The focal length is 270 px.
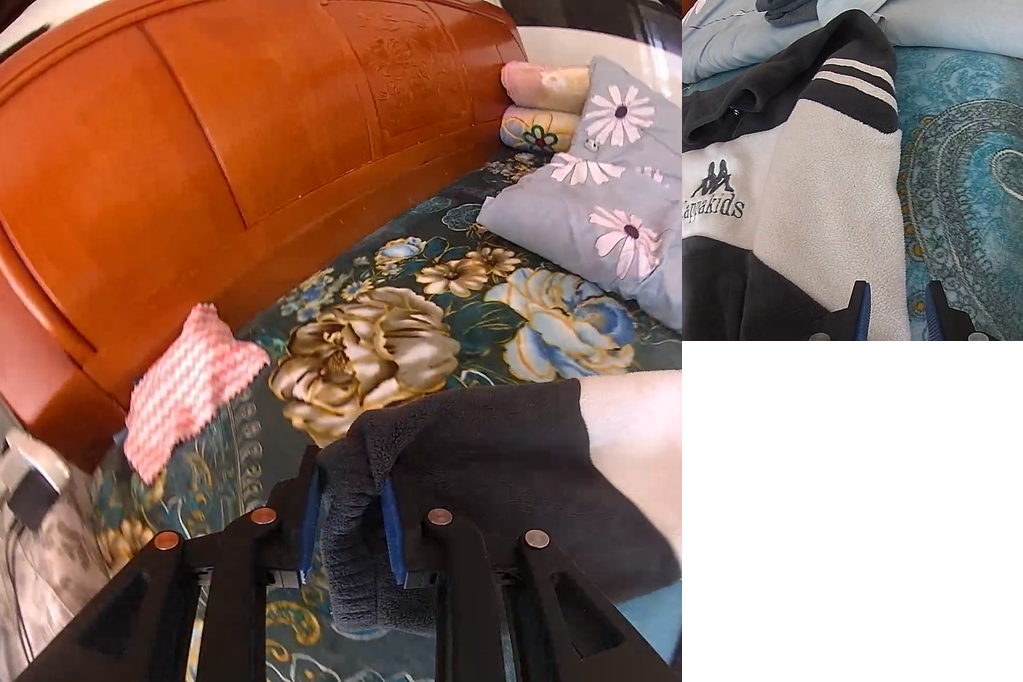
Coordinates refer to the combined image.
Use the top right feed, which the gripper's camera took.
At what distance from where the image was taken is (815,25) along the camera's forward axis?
30.7 cm

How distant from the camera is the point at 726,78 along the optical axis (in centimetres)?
41.4

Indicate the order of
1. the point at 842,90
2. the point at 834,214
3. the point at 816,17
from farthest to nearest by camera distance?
the point at 816,17 > the point at 842,90 > the point at 834,214

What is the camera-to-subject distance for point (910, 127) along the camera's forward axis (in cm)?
23.1

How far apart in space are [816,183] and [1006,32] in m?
0.235

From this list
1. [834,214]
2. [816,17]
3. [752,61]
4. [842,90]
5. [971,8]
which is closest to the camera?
[834,214]

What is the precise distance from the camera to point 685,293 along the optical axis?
20.7 cm

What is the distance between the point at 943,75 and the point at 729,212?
245 millimetres

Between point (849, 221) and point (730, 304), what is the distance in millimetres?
130

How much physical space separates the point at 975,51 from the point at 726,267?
1.063 feet

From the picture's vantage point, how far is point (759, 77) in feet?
0.847

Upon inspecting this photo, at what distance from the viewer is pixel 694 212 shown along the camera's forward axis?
268mm

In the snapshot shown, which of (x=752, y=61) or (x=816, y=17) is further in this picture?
(x=752, y=61)

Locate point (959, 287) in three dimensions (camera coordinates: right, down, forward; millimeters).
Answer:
(69, 76, 155)

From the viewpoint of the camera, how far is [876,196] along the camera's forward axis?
0.522ft

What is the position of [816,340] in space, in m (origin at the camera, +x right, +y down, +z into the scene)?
(-0.013, 0.052, 0.072)

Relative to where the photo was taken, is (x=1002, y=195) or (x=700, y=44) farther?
(x=700, y=44)

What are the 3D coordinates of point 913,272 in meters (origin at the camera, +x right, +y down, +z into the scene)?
(0.041, 0.069, 0.171)

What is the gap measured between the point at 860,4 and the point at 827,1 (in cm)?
4.4

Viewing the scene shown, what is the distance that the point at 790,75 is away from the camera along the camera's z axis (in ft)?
0.893

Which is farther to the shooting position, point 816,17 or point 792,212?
point 816,17

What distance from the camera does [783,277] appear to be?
159mm

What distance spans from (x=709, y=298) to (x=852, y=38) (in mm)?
269
